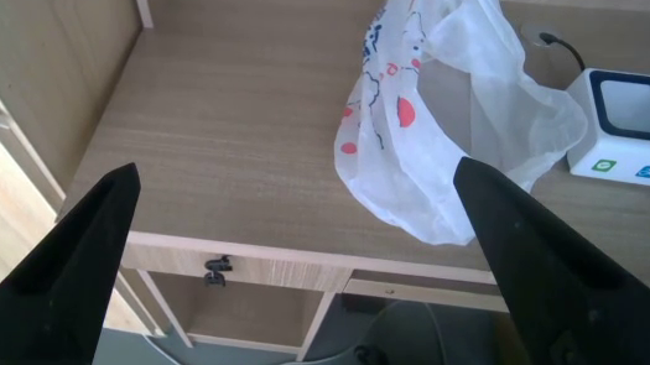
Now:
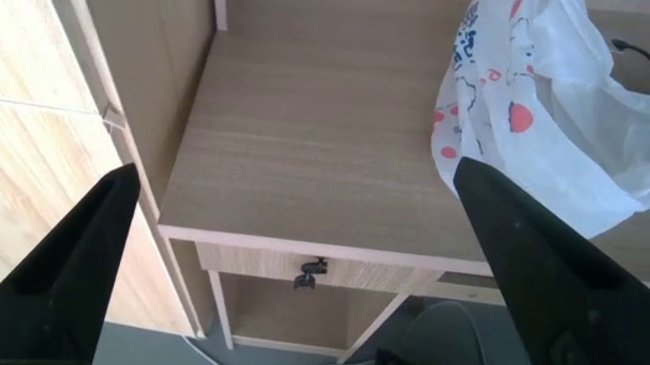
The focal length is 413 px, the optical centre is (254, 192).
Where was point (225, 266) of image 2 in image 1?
[144, 264]
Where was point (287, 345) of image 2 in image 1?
[244, 343]
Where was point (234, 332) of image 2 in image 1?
[188, 330]
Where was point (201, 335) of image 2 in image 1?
[160, 334]
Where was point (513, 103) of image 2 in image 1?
[399, 97]
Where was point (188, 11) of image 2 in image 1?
[99, 9]
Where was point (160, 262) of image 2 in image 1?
hidden
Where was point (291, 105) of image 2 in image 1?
[206, 103]
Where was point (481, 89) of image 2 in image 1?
[380, 84]
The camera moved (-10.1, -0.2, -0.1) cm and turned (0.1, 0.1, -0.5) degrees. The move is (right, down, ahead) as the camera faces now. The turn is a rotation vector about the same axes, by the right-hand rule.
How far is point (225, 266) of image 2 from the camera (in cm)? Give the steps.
In image 1: (144, 264)
Lens distortion: small
Corrected for the turn = (144, 264) rotated by (-0.1, -0.1, 0.5) degrees = (143, 264)
Shift in x = 143 - 225 = -82 px
Pixels from centre = 143 - 254 = -111 px
Depth = (focal length * move right - pixels from centre * move ahead) / shift = (413 * (-10.1) - (-111) * (-0.1)) / (-82) = (-4171.3 - 11.1) / (-82) = -4182.4 / (-82) = 51.0 cm
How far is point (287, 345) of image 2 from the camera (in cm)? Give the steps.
In image 1: (244, 343)
Lens distortion: small
Corrected for the turn = (244, 343) rotated by (-0.1, -0.1, 0.5) degrees = (242, 344)
Shift in x = 242 - 287 = -45 px
Pixels from centre = 242 - 254 = -12 px
Depth = (focal length * move right - pixels from centre * move ahead) / shift = (413 * (-10.1) - (-12) * (-0.1)) / (-45) = (-4171.3 - 1.2) / (-45) = -4172.5 / (-45) = 92.7 cm
